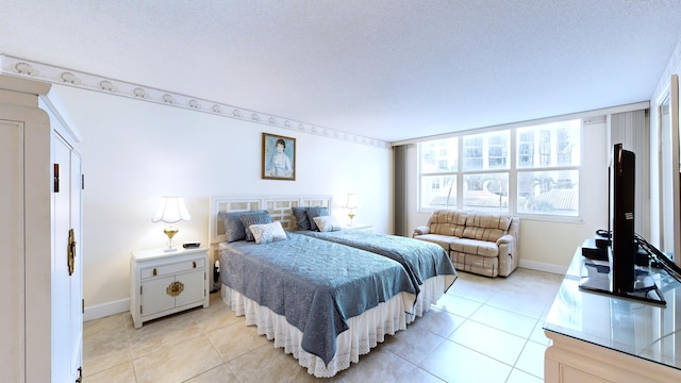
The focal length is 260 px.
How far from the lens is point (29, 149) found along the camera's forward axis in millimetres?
625

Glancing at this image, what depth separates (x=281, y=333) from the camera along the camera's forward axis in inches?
84.7

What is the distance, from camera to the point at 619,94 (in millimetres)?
3074

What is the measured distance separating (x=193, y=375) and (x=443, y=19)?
119 inches

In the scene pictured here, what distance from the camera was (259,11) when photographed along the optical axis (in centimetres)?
170

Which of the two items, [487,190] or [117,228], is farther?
[487,190]

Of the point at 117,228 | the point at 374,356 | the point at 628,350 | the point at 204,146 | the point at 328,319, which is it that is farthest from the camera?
the point at 204,146

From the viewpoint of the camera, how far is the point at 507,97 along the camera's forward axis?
3.17 m

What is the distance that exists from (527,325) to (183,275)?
3.48 metres

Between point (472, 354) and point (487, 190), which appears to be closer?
point (472, 354)

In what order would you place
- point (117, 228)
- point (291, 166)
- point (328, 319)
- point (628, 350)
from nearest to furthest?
point (628, 350), point (328, 319), point (117, 228), point (291, 166)

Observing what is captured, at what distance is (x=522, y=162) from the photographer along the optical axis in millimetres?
4488

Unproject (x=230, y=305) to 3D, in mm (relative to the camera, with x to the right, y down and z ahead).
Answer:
(-1242, 1290, 2945)

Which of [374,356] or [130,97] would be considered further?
[130,97]

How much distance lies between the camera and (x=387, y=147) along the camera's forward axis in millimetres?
6113

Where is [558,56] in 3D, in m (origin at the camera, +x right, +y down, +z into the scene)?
(1.86, -1.15, 2.23)

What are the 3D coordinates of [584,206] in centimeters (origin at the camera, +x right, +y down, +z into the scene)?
(362, 23, 388)

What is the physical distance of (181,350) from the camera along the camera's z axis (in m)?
2.14

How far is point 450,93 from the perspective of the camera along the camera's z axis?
306cm

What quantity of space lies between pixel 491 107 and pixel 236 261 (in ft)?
12.3

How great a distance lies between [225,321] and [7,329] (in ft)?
7.52

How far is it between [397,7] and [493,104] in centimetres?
243

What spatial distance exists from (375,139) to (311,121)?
1.89 m
